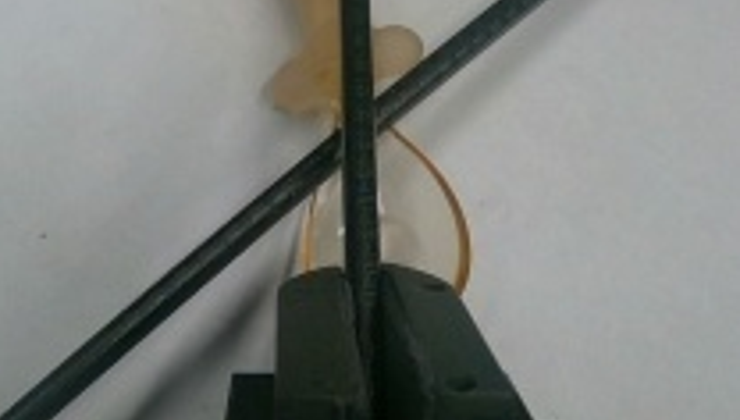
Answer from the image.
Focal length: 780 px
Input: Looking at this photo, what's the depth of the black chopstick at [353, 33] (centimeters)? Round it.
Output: 13 cm
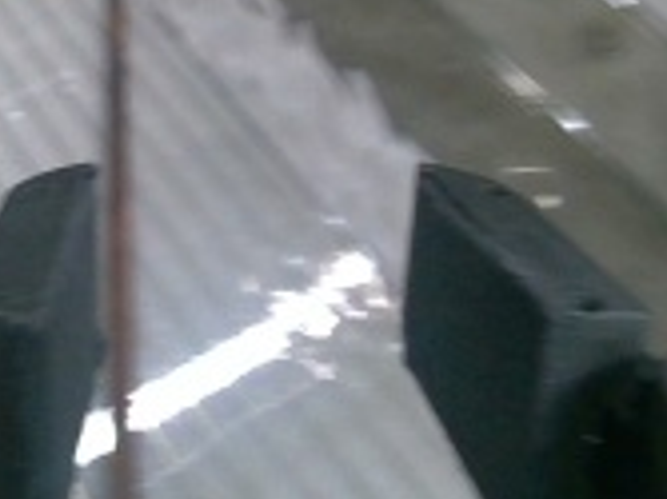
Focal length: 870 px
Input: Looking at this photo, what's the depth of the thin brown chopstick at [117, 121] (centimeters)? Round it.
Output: 23 cm
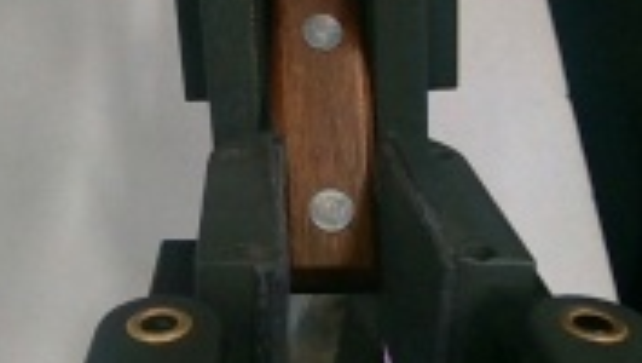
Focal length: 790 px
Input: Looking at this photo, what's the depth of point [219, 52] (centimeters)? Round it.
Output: 10 cm
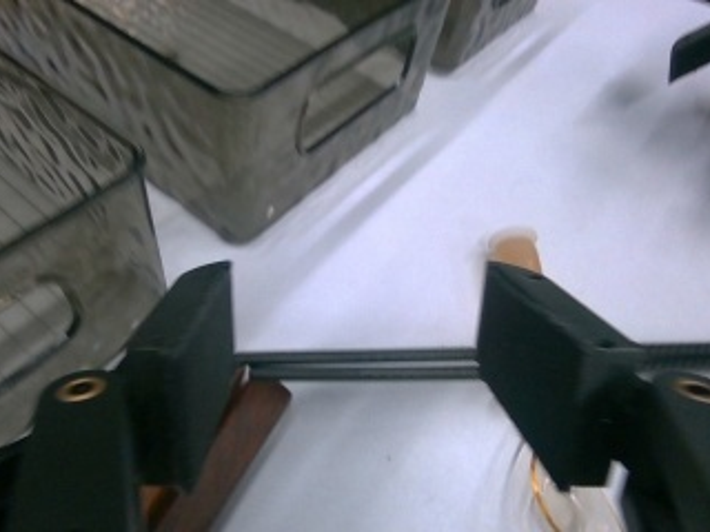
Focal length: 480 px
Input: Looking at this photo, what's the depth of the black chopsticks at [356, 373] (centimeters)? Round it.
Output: 18 cm
